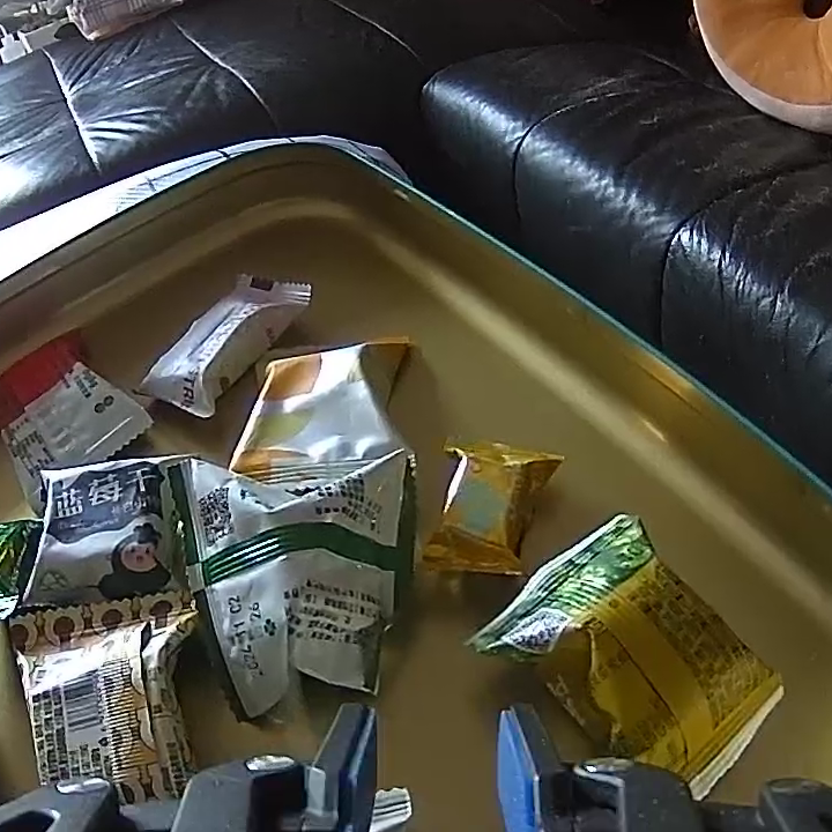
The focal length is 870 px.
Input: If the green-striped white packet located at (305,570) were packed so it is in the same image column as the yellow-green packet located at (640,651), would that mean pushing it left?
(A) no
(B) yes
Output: (A)
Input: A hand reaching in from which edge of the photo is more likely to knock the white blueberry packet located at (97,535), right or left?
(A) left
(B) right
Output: (A)
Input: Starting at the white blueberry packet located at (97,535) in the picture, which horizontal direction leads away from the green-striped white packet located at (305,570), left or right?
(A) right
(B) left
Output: (B)
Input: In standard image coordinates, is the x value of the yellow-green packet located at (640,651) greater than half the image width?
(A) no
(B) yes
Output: (B)
